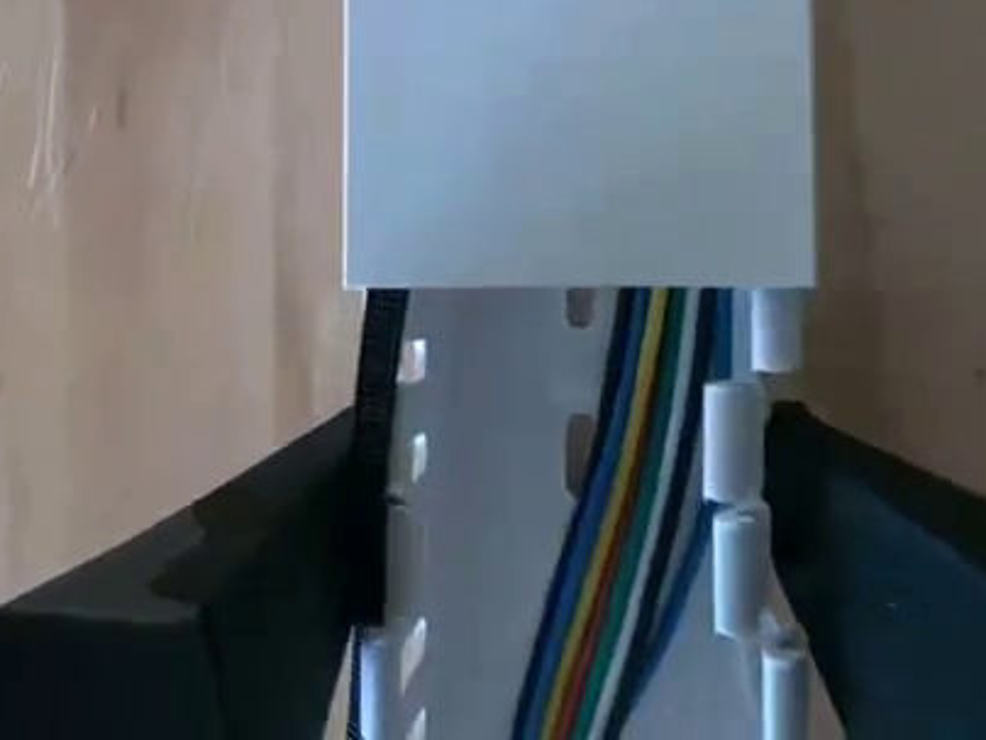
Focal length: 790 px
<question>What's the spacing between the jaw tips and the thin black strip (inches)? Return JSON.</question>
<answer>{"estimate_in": 1.1}</answer>
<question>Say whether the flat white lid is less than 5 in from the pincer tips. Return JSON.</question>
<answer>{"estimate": true}</answer>
